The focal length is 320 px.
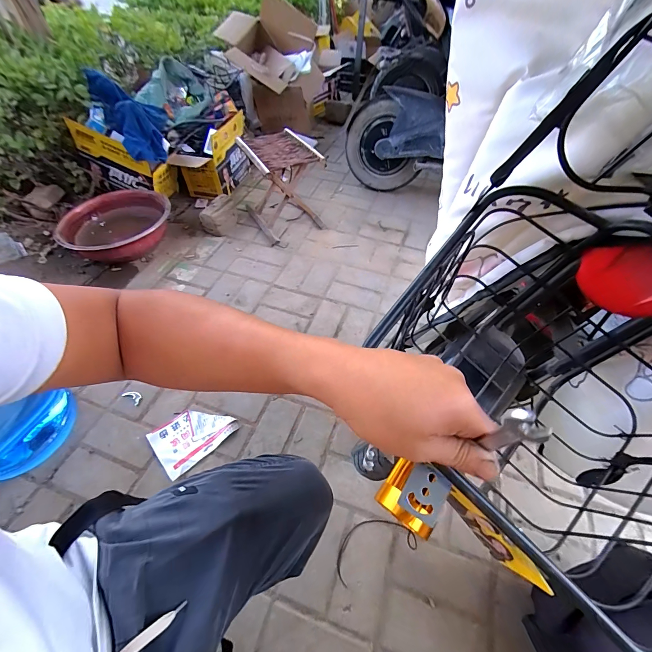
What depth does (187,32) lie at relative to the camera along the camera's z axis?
5.847 ft

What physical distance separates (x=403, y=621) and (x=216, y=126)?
5.529 feet

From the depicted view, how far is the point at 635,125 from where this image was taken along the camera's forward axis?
0.274 meters

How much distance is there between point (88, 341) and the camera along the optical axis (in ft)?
0.848

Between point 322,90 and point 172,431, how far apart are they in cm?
220.1

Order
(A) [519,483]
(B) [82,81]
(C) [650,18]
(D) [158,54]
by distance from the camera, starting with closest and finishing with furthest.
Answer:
1. (C) [650,18]
2. (A) [519,483]
3. (B) [82,81]
4. (D) [158,54]

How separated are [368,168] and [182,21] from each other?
51.00 inches

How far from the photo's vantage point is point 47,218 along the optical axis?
1.325m

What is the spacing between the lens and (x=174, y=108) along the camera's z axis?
1355mm

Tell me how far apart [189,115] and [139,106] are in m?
0.202

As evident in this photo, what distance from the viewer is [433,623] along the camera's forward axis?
0.604 metres

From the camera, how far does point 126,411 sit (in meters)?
0.858

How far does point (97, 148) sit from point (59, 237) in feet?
1.176

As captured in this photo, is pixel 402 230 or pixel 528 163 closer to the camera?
pixel 528 163

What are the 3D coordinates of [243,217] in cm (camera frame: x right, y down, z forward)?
(-35.0, -46.2, 137.4)

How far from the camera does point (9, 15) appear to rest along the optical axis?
45.62 inches

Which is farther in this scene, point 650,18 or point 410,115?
point 410,115

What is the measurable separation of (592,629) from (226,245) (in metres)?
1.385

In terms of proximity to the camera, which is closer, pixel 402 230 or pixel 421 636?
pixel 421 636

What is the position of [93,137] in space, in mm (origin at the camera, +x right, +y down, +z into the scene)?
(-822, -667, 1145)

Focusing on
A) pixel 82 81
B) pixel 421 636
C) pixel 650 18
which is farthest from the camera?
pixel 82 81

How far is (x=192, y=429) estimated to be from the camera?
83.4 centimetres

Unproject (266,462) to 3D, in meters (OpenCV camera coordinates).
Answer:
(-0.095, 0.217, 0.516)
